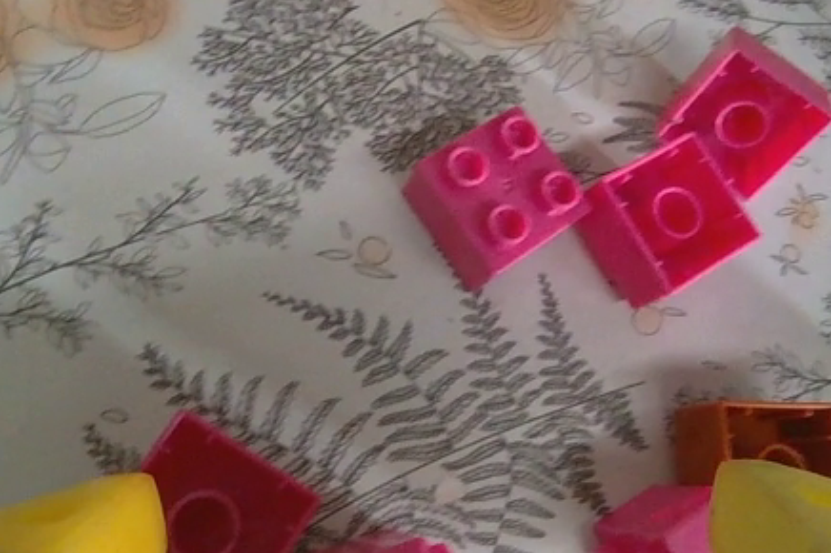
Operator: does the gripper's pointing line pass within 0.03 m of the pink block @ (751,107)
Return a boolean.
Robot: false
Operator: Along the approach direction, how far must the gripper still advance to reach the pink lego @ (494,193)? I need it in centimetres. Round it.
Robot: 9 cm
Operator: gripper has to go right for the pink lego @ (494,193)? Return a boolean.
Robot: true
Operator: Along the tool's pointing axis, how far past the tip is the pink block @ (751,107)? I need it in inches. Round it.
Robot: 5 in
